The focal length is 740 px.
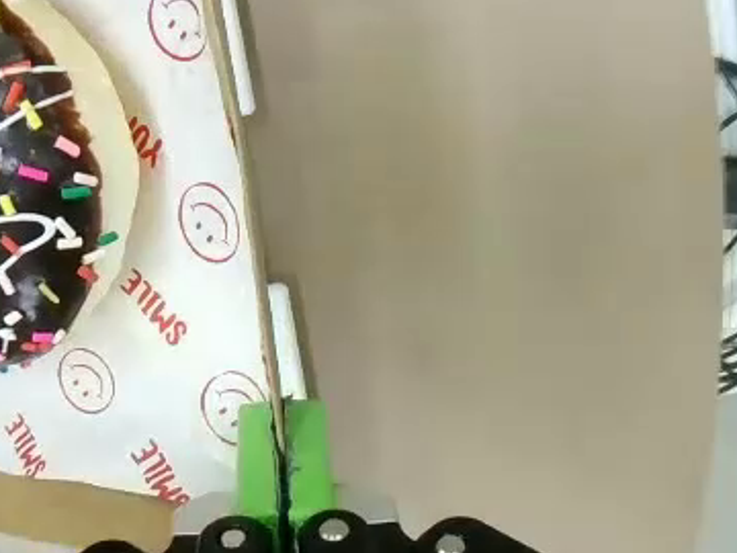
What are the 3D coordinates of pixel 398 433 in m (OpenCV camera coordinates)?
(0.020, 0.100, 0.466)

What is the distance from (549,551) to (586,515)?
39mm

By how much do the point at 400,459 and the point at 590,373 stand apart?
133 mm

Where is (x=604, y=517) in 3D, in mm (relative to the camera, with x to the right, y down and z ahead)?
(160, 159, 461)

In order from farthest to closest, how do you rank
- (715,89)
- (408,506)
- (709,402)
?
(408,506) → (709,402) → (715,89)

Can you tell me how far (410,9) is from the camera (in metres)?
0.38

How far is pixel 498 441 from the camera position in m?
0.46

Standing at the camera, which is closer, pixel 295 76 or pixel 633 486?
pixel 295 76

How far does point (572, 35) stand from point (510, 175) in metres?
0.08

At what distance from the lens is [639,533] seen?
461 millimetres

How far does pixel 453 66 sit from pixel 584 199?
102 millimetres

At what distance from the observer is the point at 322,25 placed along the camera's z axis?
0.39 m

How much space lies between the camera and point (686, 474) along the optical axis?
0.44 meters

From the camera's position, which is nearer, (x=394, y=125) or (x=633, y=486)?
(x=394, y=125)

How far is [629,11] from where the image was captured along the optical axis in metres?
0.36

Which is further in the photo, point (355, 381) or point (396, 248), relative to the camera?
point (355, 381)

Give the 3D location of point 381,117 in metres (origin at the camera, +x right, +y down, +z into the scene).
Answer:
(0.008, -0.087, 0.401)

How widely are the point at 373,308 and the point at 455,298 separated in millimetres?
49

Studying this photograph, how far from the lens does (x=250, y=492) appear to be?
0.407 ft

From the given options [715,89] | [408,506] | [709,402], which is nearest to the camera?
[715,89]

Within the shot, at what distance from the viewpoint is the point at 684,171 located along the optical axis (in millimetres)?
381

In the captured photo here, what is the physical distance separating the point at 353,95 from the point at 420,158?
0.05 m

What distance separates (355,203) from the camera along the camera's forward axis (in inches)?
16.55
